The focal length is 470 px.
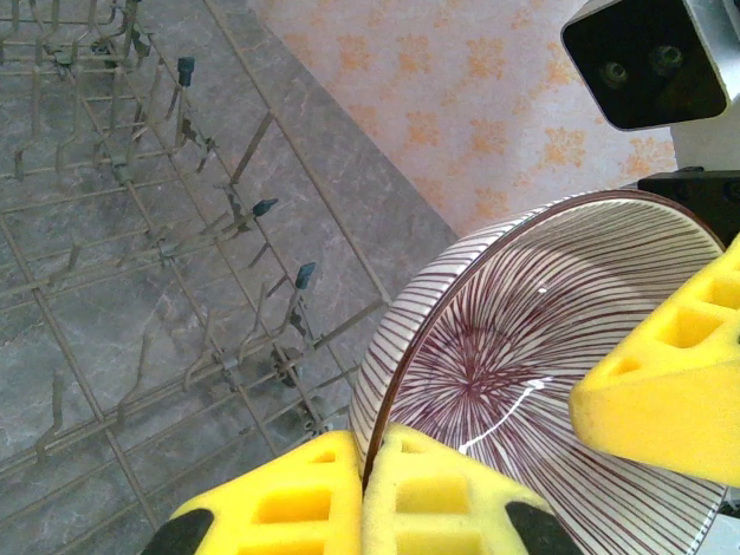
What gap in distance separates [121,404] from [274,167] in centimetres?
29.4

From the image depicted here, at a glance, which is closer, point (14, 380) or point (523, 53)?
point (14, 380)

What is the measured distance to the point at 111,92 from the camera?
0.439m

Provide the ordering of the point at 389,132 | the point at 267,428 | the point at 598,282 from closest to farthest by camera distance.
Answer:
1. the point at 598,282
2. the point at 267,428
3. the point at 389,132

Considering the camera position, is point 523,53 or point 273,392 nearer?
point 273,392

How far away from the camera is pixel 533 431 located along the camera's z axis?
144mm

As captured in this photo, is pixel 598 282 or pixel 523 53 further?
pixel 523 53

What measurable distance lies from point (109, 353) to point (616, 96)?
35.0 centimetres

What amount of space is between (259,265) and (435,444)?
15.08 inches

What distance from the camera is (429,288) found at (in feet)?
0.287

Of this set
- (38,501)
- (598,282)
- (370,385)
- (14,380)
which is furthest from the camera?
(14,380)

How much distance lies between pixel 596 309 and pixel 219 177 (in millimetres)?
409

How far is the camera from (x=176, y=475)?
0.323 metres

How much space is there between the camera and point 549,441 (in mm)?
143

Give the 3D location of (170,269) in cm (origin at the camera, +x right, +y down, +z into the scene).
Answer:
(-16.9, -0.7, 39.3)

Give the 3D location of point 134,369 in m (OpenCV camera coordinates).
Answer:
(-0.176, 0.068, 0.343)

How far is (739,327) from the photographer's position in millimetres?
92

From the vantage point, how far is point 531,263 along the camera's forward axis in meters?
0.125

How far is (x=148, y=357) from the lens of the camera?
352 millimetres

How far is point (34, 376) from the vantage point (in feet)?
1.007

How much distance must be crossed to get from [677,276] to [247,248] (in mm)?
378

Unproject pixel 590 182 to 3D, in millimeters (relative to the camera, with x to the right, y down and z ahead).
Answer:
(269, -116, 567)
